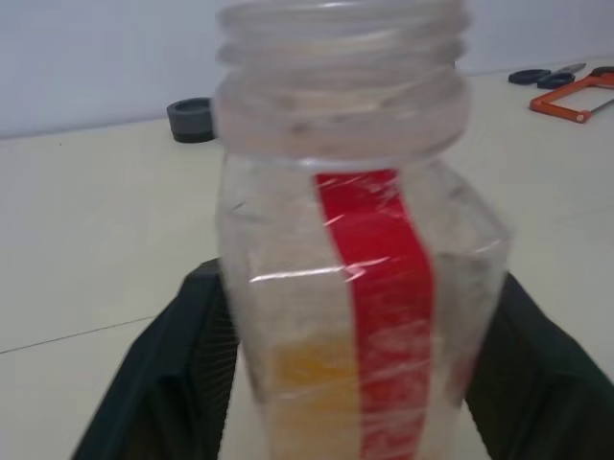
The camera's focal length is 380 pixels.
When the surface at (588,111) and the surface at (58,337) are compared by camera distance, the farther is the surface at (588,111).
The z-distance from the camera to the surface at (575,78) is 578mm.
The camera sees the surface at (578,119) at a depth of 426mm.
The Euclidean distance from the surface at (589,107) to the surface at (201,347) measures 572mm.
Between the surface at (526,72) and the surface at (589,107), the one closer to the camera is the surface at (589,107).
